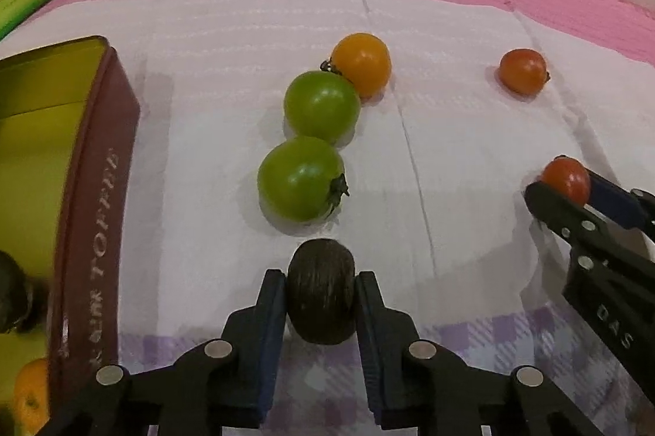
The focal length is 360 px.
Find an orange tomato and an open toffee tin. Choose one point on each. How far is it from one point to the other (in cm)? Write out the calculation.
Orange tomato: at (362, 63), depth ~ 17.4 cm
Open toffee tin: at (97, 200), depth ~ 12.8 cm
Difference across the image ~ 13.1 cm
Depth difference = 17.4 - 12.8 = 4.6 cm
Total distance = sqrt(difference across the image**2 + depth difference**2) = sqrt(13.1**2 + 4.6**2) = 13.9 cm
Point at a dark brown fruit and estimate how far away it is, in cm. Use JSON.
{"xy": [321, 298], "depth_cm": 11.2}
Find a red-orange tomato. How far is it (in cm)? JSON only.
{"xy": [523, 70], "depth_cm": 19.6}
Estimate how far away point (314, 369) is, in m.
0.129
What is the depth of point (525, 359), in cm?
13.3
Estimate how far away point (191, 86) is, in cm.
19.2
